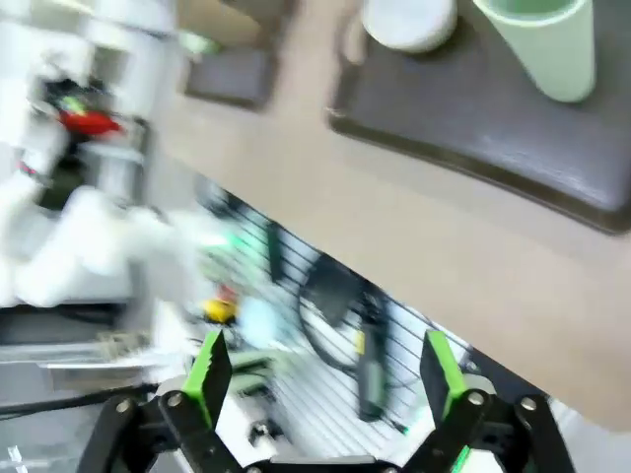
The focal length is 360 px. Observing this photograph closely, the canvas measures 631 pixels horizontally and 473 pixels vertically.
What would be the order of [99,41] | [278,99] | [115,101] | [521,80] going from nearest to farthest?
[521,80]
[278,99]
[99,41]
[115,101]

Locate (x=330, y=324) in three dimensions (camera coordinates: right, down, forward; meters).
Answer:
(0.022, 0.154, 0.672)

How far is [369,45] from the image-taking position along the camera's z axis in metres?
0.436

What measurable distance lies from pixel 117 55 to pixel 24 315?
142.07 inches

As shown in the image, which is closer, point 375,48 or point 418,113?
point 418,113

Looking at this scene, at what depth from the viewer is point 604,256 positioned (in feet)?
0.825

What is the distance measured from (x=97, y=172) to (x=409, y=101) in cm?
417.3

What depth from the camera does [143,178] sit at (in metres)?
3.664

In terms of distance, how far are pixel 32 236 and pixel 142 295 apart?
1552 mm

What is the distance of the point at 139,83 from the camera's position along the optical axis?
344.6 cm

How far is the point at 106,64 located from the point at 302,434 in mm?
4045

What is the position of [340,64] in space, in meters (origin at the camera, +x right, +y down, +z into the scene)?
(0.031, -0.261, 0.474)

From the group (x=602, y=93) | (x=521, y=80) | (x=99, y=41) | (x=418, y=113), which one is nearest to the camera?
(x=602, y=93)

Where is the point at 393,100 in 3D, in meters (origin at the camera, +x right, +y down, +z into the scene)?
(0.092, -0.179, 0.412)

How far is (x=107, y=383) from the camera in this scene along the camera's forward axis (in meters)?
0.764

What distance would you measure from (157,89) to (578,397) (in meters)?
4.269

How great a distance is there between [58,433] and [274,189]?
3.853 metres

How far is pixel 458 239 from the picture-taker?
364 mm

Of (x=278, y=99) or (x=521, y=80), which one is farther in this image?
(x=278, y=99)

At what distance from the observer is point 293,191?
0.552m

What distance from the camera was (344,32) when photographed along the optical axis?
46.9cm

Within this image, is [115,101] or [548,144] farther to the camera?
[115,101]

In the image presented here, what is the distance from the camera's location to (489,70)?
32.3 centimetres
